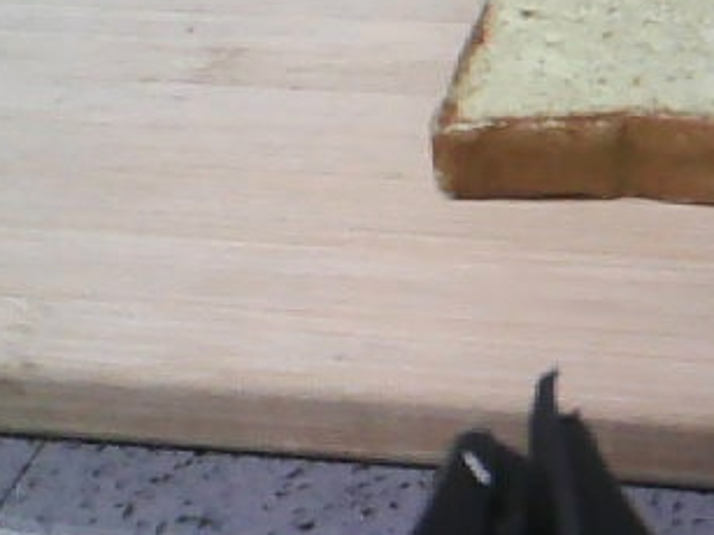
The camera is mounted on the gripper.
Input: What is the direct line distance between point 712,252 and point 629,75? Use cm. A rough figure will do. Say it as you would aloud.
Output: Five centimetres
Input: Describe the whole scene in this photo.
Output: A slice of bread with a brown crust lies on a pale wooden board, partly cut off at the upper right of the view. The board rests on a greyish, dark-speckled surface. Dark, blurry gripper fingers reach in from the bottom edge.
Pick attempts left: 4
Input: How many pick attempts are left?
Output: There are 4 pick attempts left.
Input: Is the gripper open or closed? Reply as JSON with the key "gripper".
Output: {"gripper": "closed"}
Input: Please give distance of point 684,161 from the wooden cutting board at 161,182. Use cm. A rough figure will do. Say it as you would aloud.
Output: Eleven centimetres
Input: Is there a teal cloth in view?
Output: No, there isn't.
